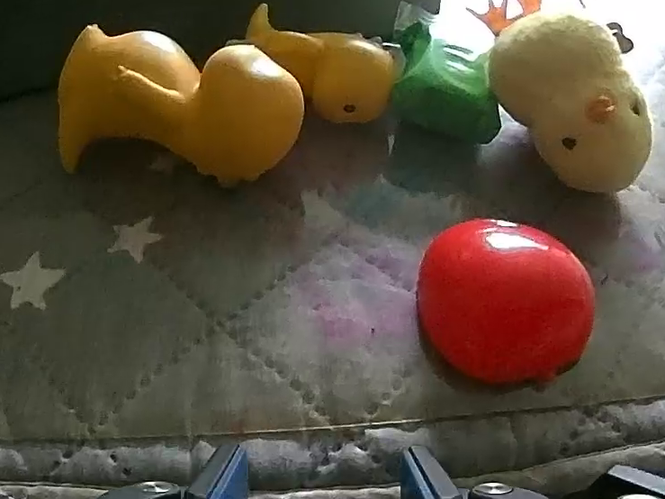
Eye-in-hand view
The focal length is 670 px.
> With a dark bar growing down from the image's top, would the red ball stay uncovered longer than the green toy? Format: JSON
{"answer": "yes"}
> Should the operator aim the camera further right or left to frame the green toy in the middle? Format: JSON
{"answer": "right"}
> In a mirrored, selfie-style preview of this shot, which way from the large yellow duck at pixel (178,107) is the small yellow duck at pixel (336,71): left or right? Format: JSON
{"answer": "left"}
> From the camera's angle, does the green toy head right if it's pushed at the small yellow duck at pixel (336,71)? Format: JSON
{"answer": "no"}
> From this camera angle, which side of the large yellow duck at pixel (178,107) should you search to find the yellow plush chick: right or left? Format: JSON
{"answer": "right"}
